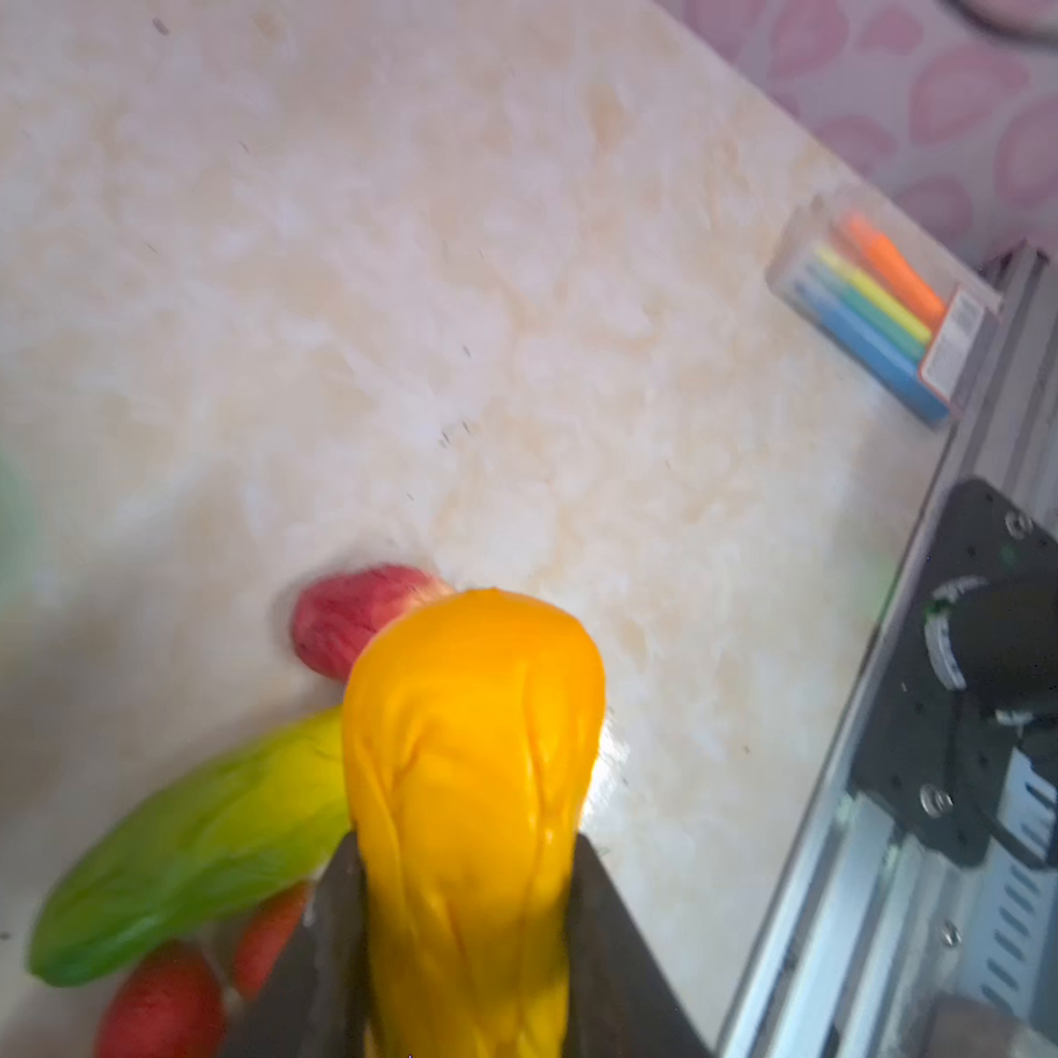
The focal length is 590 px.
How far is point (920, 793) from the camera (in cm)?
28.3
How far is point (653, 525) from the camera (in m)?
0.301
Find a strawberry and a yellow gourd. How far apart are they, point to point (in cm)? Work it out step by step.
Strawberry: at (163, 1019), depth ≈ 17.6 cm
Yellow gourd: at (475, 699), depth ≈ 7.9 cm
Difference across the image ≈ 14.8 cm
Depth difference = 17.6 - 7.9 = 9.7 cm
Distance = √(difference across the image² + depth difference²) = √(14.8² + 9.7²) = 17.7 cm
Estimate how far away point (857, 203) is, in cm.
39.0
